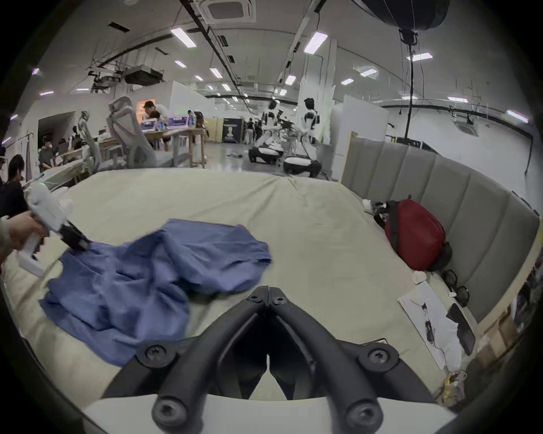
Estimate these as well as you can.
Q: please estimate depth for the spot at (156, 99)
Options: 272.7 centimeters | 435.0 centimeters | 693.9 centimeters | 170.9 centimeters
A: 435.0 centimeters
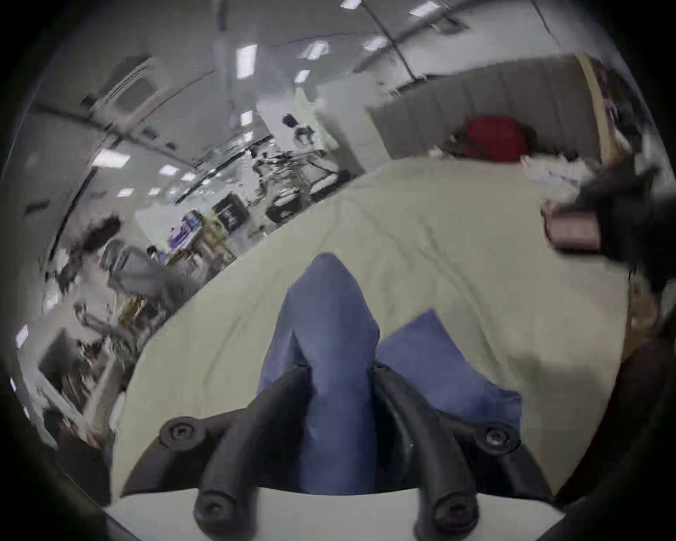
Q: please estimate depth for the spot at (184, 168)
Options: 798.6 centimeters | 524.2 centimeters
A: 524.2 centimeters
